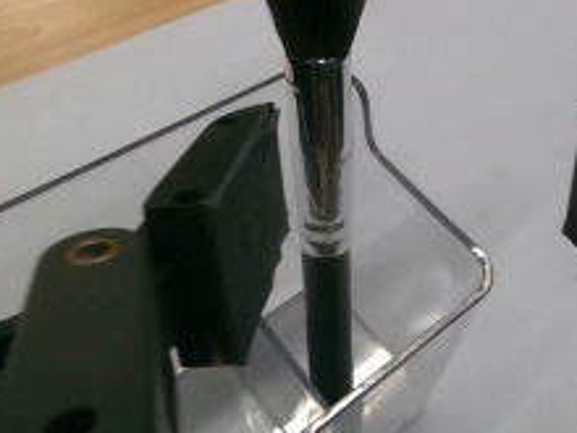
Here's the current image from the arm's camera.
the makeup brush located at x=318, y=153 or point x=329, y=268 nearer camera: the makeup brush located at x=318, y=153
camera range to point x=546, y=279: 20.5 centimeters
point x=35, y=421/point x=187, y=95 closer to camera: point x=35, y=421
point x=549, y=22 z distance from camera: 29.3 centimeters
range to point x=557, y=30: 28.9 centimeters
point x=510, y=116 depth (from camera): 25.4 centimeters
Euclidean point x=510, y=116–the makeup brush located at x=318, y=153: 17.9 centimeters
